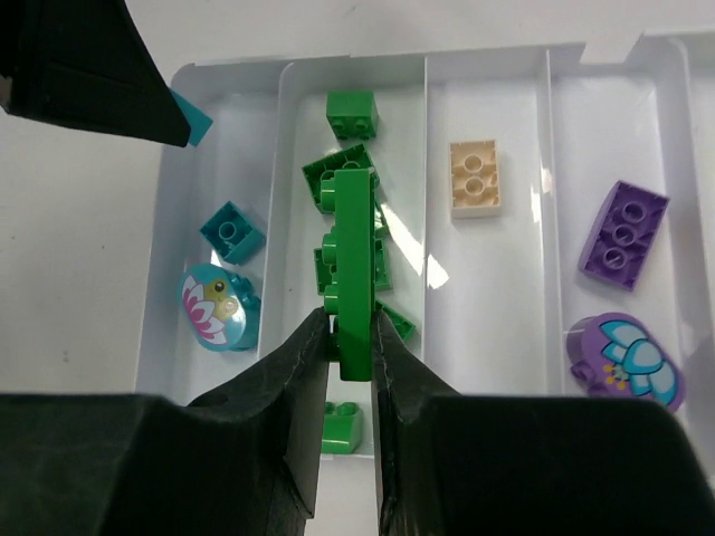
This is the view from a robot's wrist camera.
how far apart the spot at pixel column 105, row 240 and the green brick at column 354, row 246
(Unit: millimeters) around 310 mm
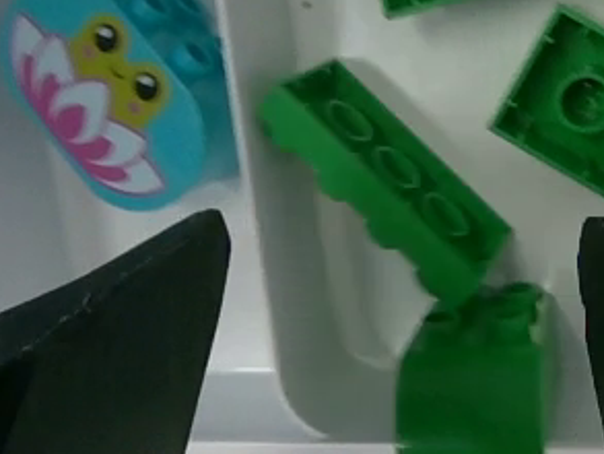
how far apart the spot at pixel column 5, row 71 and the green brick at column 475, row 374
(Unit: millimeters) around 136 mm
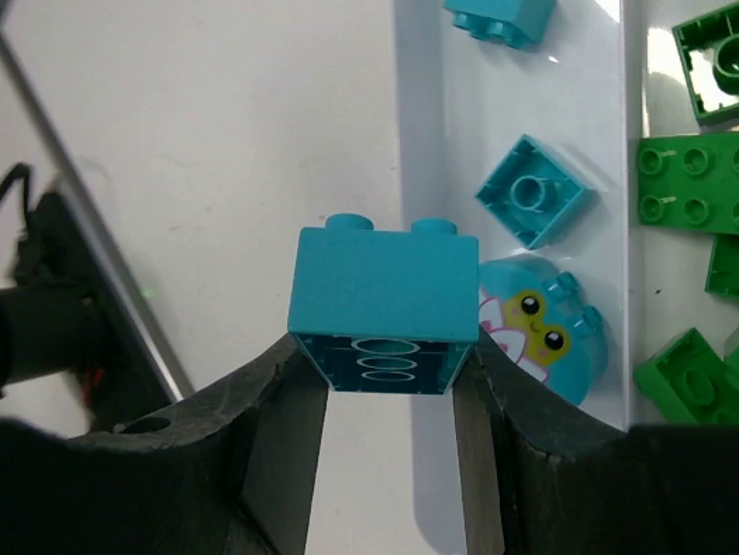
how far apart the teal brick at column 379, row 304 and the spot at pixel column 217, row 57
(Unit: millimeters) around 282 mm
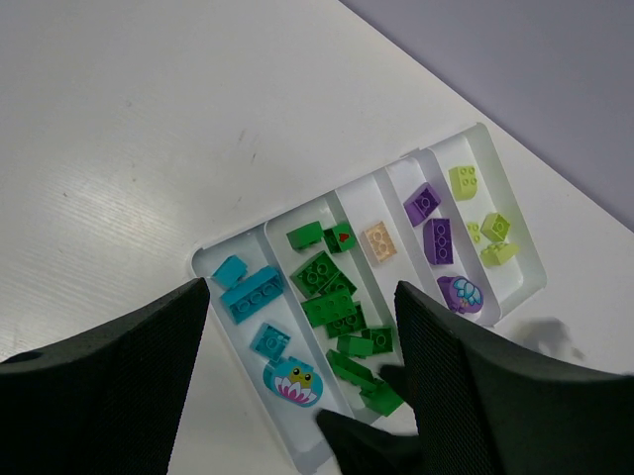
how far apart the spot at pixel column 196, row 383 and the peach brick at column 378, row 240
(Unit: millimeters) around 266 mm
